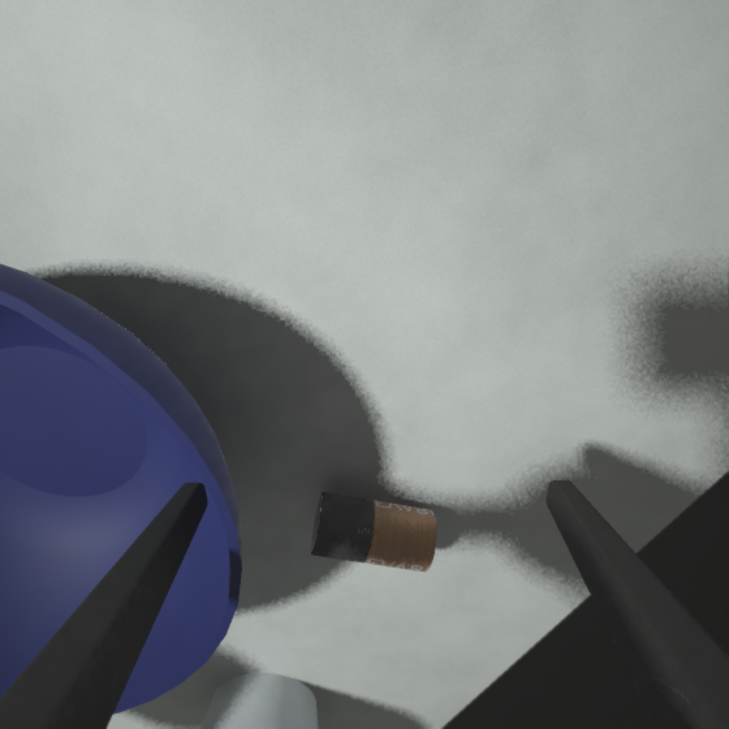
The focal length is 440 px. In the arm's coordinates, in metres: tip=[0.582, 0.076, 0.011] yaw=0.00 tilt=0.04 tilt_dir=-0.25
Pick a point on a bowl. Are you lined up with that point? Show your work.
Bowl: at (102, 483)
Spot straight below the gripper: (369, 413)
Error right in the image ≈ -0.116 m
Error up in the image ≈ -0.028 m
Image right, in the arm's axes = (cos(yaw), sin(yaw)) = (cos(0.00), sin(0.00)) = (1.000, 0.000)
Image up, in the arm's axes = (-sin(yaw), cos(yaw)) = (0.000, 1.000)
Move = error right × image right + error up × image up = -0.116 × (1.000, 0.000) + (-0.028) × (0.000, 1.000) = (-0.116, -0.028) m
Goal = tip + move = (0.582, 0.076) + (-0.116, -0.028) = (0.466, 0.048) m
Length of the move = √((-0.116)² + (-0.028)²) = 0.119 m
Lined up (within 0.02 m)? 0.119 ≥ 0.02, so no
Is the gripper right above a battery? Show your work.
Battery: at (374, 533)
Spot straight below the gripper: (369, 413)
Error right in the image ≈ 0.000 m
Error up in the image ≈ -0.043 m
Image right, in the arm's axes = (cos(yaw), sin(yaw)) = (cos(0.00), sin(0.00)) = (1.000, 0.000)
Image up, in the arm's axes = (-sin(yaw), cos(yaw)) = (0.000, 1.000)
Move = error right × image right + error up × image up = 0.000 × (1.000, 0.000) + (-0.043) × (0.000, 1.000) = (0.000, -0.043) m
Goal = tip + move = (0.582, 0.076) + (0.000, -0.043) = (0.582, 0.033) m
Length of the move = √(0.000² + (-0.043)²) = 0.043 m
Lined up (within 0.02 m)? 0.043 ≥ 0.02, so no
